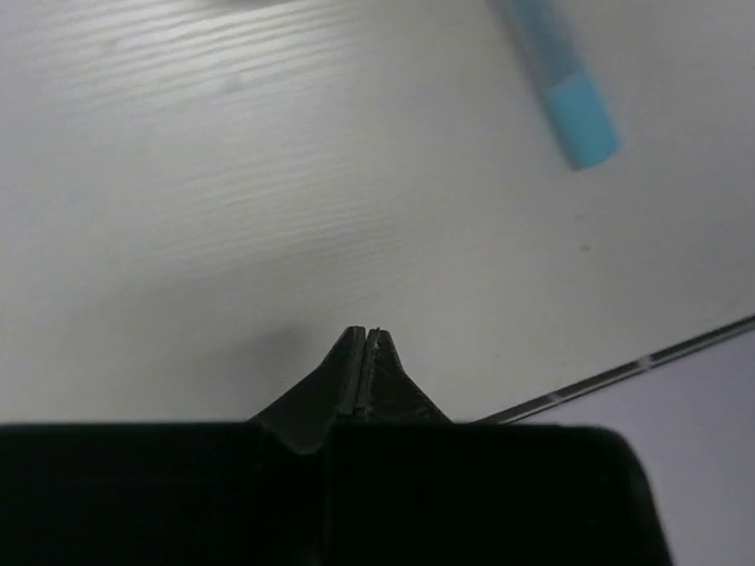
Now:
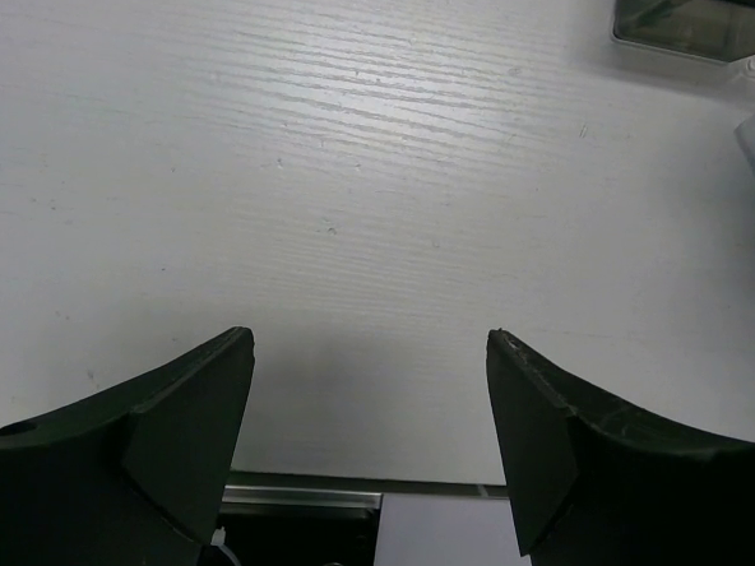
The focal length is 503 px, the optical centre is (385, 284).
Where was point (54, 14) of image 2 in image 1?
out of view
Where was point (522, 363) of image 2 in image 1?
on the gripper
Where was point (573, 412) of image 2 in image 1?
on the gripper
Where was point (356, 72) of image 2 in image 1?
out of view
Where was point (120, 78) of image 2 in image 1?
out of view
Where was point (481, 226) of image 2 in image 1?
[169, 242]
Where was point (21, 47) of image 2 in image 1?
out of view
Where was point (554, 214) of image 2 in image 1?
[249, 194]
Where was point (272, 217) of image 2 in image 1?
out of view
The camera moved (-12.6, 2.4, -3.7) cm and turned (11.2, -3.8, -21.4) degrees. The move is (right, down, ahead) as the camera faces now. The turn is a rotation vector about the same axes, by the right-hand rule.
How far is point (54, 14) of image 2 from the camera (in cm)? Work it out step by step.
In image 1: out of view, so can't triangulate
Depth by eye ~ 22.4 cm
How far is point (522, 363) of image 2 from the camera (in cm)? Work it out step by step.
In image 1: it moves with the camera, so can't triangulate
Depth by eye ~ 11.2 cm
